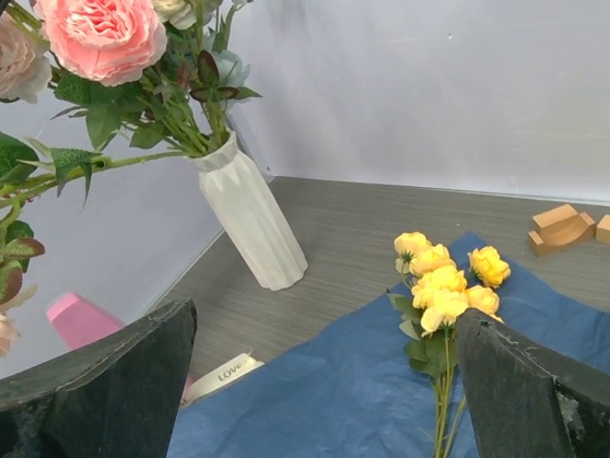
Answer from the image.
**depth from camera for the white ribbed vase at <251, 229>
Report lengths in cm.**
Roughly 63.9 centimeters.

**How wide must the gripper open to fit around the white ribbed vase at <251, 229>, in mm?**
Probably around 80 millimeters.

